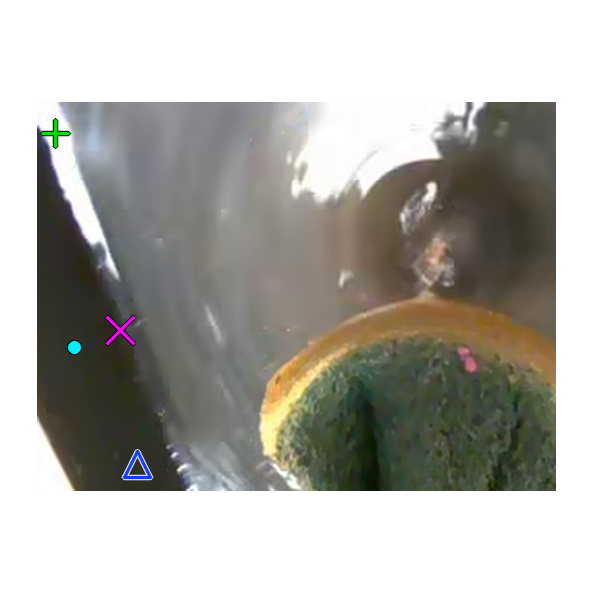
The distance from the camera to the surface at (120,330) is 18.5 centimeters.
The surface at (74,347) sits 17.2 centimeters from the camera.
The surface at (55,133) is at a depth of 17.0 centimeters.
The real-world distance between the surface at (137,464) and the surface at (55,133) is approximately 9.5 centimeters.
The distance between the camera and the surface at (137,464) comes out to 18.6 centimeters.
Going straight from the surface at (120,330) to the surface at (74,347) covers 1.6 centimeters.
